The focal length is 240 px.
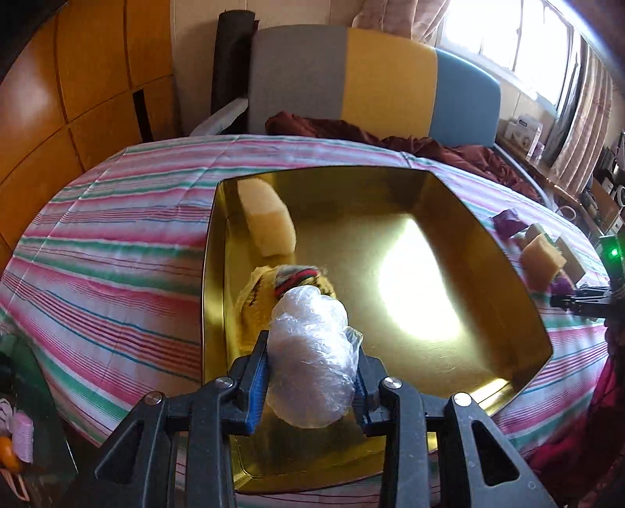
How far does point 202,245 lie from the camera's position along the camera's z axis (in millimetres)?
246

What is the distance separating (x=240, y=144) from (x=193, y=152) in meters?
0.10

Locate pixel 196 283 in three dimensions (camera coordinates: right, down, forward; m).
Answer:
(-0.107, 0.010, 0.216)

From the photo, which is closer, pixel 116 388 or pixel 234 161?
pixel 116 388

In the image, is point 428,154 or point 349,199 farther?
point 428,154

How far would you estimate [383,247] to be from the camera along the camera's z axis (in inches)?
9.90

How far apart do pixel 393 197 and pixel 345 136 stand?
29.9cm

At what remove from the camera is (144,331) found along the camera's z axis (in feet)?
0.59

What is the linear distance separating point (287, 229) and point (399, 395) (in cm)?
17.1

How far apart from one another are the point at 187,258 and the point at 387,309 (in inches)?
8.21

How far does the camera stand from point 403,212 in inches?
11.56

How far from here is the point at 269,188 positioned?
0.719 feet

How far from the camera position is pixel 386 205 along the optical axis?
299 millimetres

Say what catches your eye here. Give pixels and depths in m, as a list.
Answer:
- gold tray (488,242): 0.202 m
- yellow stuffed toy (262,297): 0.152 m
- pale sponge block (268,221): 0.201 m
- colour-blocked sofa (371,78): 0.672 m

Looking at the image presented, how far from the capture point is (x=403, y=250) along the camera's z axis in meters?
0.25

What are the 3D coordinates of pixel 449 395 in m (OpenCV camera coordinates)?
(0.118, 0.101, 0.155)

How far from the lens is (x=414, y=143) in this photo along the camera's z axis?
1.442 ft

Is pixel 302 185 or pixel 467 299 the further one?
pixel 302 185
